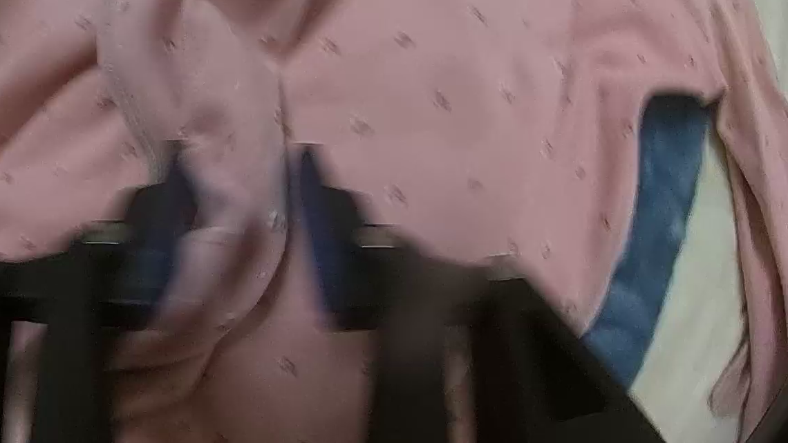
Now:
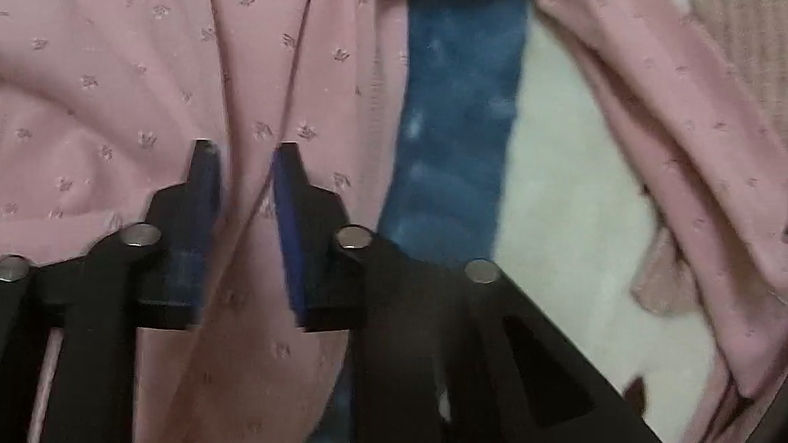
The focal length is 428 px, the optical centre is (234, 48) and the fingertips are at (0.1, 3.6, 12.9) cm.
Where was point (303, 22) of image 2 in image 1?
[557, 130]
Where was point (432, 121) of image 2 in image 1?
[635, 243]
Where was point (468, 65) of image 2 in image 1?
[665, 187]
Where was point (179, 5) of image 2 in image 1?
[442, 85]
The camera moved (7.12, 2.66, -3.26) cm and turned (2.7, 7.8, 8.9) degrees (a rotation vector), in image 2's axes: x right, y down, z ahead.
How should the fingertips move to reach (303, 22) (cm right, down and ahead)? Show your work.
Same point in image 1: (557, 130)
Lens distortion: too large to triangulate
Depth by eye ≈ 15.3 cm
Right of the camera = (x - centre x) * depth / focal length = (303 - 234) * 15.3 / 428 = 2.5 cm
Down from the camera = (y - centre y) * depth / focal length = (22 - 48) * 15.3 / 428 = -0.9 cm
From the fingertips = (right, down, depth) - fingertips = (2.5, -0.9, 15.3) - (0.1, 3.6, 12.9) = (2.4, -4.5, 2.4) cm
Between the fingers? no
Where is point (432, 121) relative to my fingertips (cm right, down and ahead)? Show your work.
Same point in image 1: (635, 243)
Lens distortion: too large to triangulate
Depth by eye ≈ 13.9 cm
Right of the camera ≈ 7.1 cm
Down from the camera ≈ 2.6 cm
From the fingertips = (right, down, depth) - fingertips = (7.1, 2.6, 13.9) - (0.1, 3.6, 12.9) = (7.0, -1.0, 1.0) cm
Between the fingers? no
